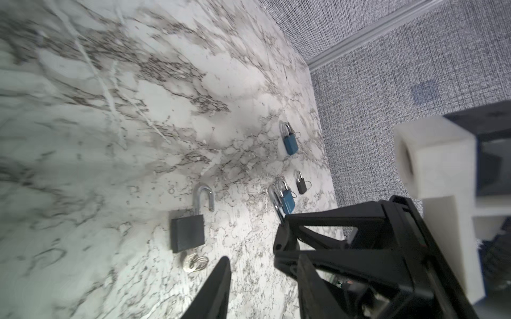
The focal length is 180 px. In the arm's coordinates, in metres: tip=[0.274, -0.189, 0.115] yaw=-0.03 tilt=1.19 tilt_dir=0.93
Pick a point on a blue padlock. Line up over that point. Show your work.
Blue padlock: at (290, 140)
Going straight down, the gripper lands at: (155, 258)
Offset right in the picture ≈ 0.241 m
Offset up in the picture ≈ 0.213 m
Picture right, in the arm's axes = (cos(yaw), sin(yaw)) = (cos(-0.03), sin(-0.03)) = (1.000, -0.030)
Picture up, in the arm's axes = (-sin(yaw), cos(yaw)) = (0.030, 1.000)
Move = offset right × picture right + offset up × picture up = 0.241 × (1.000, -0.030) + 0.213 × (0.030, 1.000) = (0.247, 0.206) m
New position = tip + move = (0.274, -0.189) + (0.247, 0.206) = (0.521, 0.017) m
Length of the move = √(0.247² + 0.206²) = 0.322 m
Already lined up (within 0.02 m)? 0.322 ≥ 0.02, so no
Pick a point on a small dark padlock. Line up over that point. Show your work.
Small dark padlock: at (300, 182)
Going straight down, the gripper lands at: (155, 258)
Offset right in the picture ≈ 0.305 m
Offset up in the picture ≈ 0.138 m
Picture right, in the arm's axes = (cos(yaw), sin(yaw)) = (cos(-0.03), sin(-0.03)) = (1.000, -0.030)
Picture up, in the arm's axes = (-sin(yaw), cos(yaw)) = (0.030, 1.000)
Move = offset right × picture right + offset up × picture up = 0.305 × (1.000, -0.030) + 0.138 × (0.030, 1.000) = (0.309, 0.129) m
New position = tip + move = (0.274, -0.189) + (0.309, 0.129) = (0.583, -0.060) m
Length of the move = √(0.309² + 0.129²) = 0.335 m
Already lined up (within 0.02 m)? 0.335 ≥ 0.02, so no
